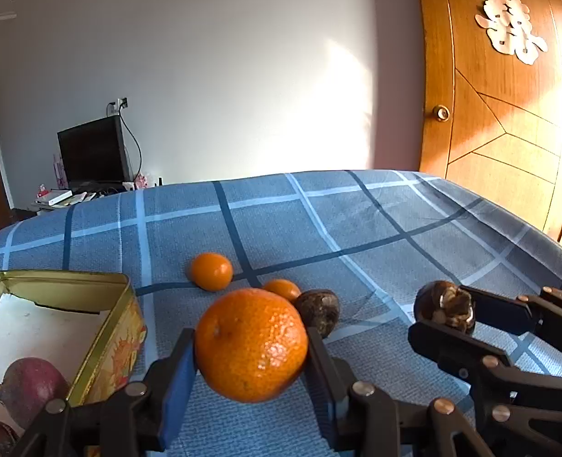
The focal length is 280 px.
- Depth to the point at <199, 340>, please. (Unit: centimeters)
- ~9.6 centimeters
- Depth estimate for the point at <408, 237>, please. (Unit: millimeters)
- ~339 millimeters
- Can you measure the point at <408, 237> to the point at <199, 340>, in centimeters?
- ~31.6 centimeters
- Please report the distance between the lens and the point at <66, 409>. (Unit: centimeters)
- ~4.9 centimeters
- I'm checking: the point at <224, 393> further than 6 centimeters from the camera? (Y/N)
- Y
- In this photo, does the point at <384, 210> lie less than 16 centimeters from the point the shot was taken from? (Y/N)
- N
